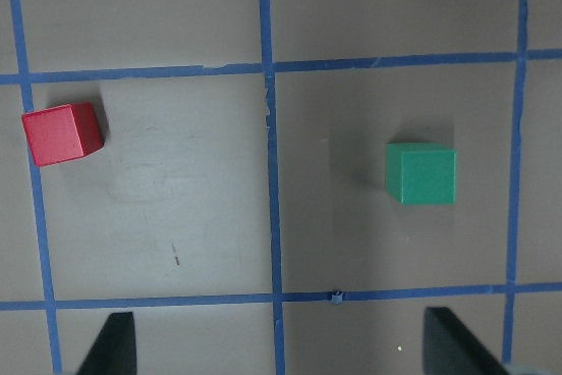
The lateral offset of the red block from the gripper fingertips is 0.17 metres left.
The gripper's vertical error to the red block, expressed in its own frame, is 0.04 metres up.
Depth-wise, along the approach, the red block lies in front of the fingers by 0.26 metres.
